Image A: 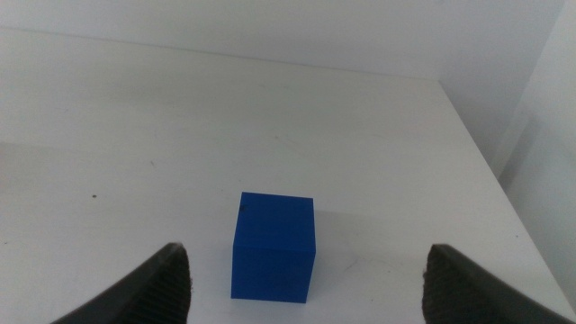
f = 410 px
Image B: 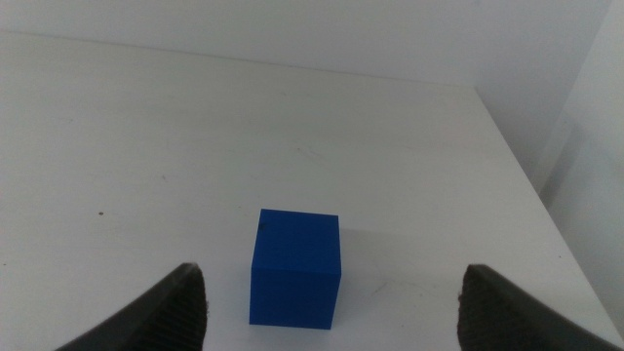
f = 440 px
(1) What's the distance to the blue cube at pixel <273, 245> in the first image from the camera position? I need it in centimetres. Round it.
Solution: 24 cm
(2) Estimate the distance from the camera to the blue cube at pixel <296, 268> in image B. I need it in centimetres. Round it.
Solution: 24 cm
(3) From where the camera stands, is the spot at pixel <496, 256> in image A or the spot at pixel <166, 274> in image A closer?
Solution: the spot at pixel <166, 274> in image A
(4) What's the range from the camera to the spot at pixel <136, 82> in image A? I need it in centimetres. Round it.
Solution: 51 cm
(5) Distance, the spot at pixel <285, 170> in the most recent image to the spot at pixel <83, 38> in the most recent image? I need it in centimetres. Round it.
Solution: 40 cm
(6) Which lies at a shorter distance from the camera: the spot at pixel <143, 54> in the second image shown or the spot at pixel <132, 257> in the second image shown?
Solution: the spot at pixel <132, 257> in the second image shown
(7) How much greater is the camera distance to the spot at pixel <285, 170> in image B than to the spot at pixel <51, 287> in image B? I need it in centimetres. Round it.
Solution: 13 cm
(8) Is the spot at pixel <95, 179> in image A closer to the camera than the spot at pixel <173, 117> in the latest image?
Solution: yes
